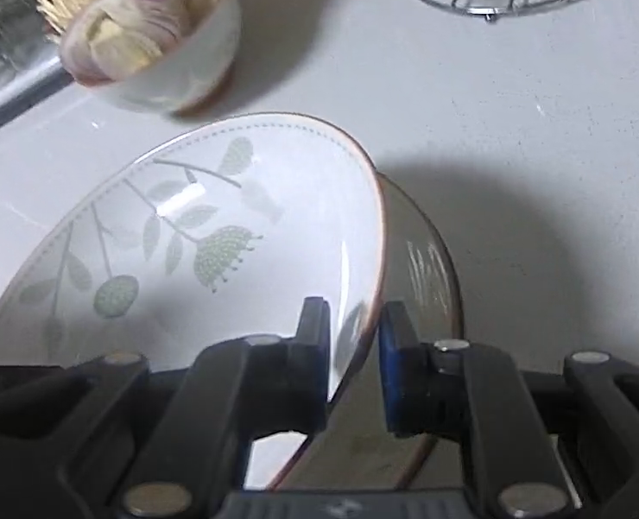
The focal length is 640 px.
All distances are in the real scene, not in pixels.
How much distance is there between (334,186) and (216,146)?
57 millimetres

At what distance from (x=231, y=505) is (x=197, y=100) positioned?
1.134 ft

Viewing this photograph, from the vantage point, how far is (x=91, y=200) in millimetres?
244

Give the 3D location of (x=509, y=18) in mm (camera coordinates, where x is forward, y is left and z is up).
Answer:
(321, -104, 130)

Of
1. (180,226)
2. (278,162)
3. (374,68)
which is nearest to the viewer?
(278,162)

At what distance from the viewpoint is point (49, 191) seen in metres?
0.430

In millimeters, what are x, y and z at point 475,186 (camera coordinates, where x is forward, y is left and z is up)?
(279, -70, 32)

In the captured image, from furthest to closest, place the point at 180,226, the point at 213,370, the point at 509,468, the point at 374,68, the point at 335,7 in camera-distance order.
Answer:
1. the point at 335,7
2. the point at 374,68
3. the point at 180,226
4. the point at 213,370
5. the point at 509,468

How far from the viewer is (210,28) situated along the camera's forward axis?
1.097 feet

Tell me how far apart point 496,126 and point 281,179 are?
0.127 meters

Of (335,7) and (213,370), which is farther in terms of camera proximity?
(335,7)

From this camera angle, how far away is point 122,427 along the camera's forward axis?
0.262 feet

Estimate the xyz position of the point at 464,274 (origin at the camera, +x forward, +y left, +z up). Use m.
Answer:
(0.261, -0.060, -0.007)

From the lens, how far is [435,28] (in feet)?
1.122

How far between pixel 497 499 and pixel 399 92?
295 millimetres

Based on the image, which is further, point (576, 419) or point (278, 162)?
point (278, 162)

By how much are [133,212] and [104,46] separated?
0.135 m

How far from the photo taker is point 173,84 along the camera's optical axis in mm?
345

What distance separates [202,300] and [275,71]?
0.198m

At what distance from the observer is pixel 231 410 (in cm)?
8.2

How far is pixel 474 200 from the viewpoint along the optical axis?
0.908 feet

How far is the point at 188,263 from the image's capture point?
23.9 cm

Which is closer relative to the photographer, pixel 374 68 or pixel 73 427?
pixel 73 427
